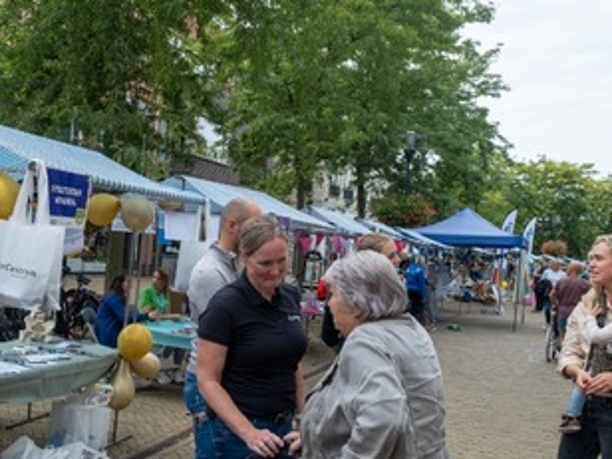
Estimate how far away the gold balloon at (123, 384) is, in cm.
627.7
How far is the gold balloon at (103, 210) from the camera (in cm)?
668.4
